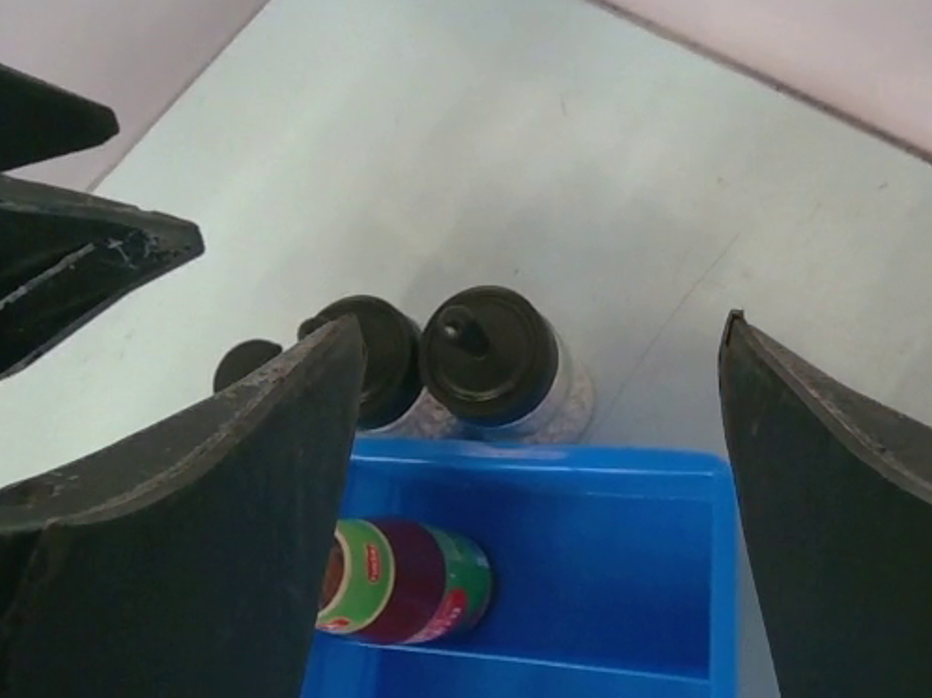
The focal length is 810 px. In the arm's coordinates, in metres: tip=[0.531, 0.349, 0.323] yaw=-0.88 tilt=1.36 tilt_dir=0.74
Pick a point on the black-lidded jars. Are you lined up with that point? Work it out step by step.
Black-lidded jars: pixel (495, 357)
Spot straight below the gripper: (686, 536)
Gap right in the image ~ -0.070 m
Gap up in the image ~ 0.067 m
Image right, in the arm's axes = (cos(yaw), sin(yaw)) = (cos(-0.88), sin(-0.88)) = (0.637, -0.771)
Image up, in the arm's axes = (-sin(yaw), cos(yaw)) = (0.771, 0.637)
Move = gap right * image right + gap up * image up = -0.070 * (0.637, -0.771) + 0.067 * (0.771, 0.637) = (0.007, 0.097) m
Goal = tip + move = (0.531, 0.349) + (0.007, 0.097) = (0.538, 0.446) m
Length of the move = sqrt(0.007**2 + 0.097**2) = 0.097 m
Lined up (within 0.02 m)? 0.097 >= 0.02, so no
